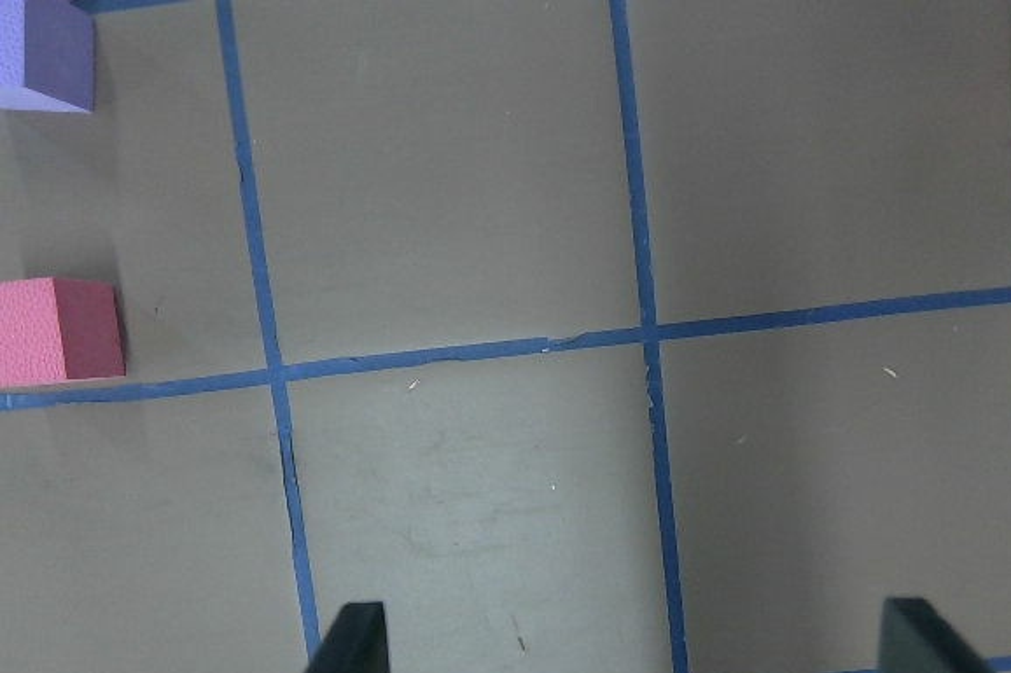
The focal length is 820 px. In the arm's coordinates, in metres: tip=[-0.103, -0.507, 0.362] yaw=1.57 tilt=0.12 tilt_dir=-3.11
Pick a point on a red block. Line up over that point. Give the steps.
Red block: pixel (60, 331)
Spot straight below the gripper: (608, 427)
Offset right in the picture ≈ -0.313 m
Offset up in the picture ≈ 0.067 m
Picture right, in the arm's axes = (cos(yaw), sin(yaw)) = (cos(1.57), sin(1.57)) = (0.001, 1.000)
Picture up, in the arm's axes = (-sin(yaw), cos(yaw)) = (-1.000, 0.001)
Move = offset right × picture right + offset up × picture up = -0.313 × (0.001, 1.000) + 0.067 × (-1.000, 0.001) = (-0.067, -0.313) m
New position = tip + move = (-0.103, -0.507) + (-0.067, -0.313) = (-0.170, -0.820) m
Length of the move = √((-0.067)² + (-0.313)²) = 0.320 m
Already lined up (within 0.02 m)? 0.320 ≥ 0.02, so no
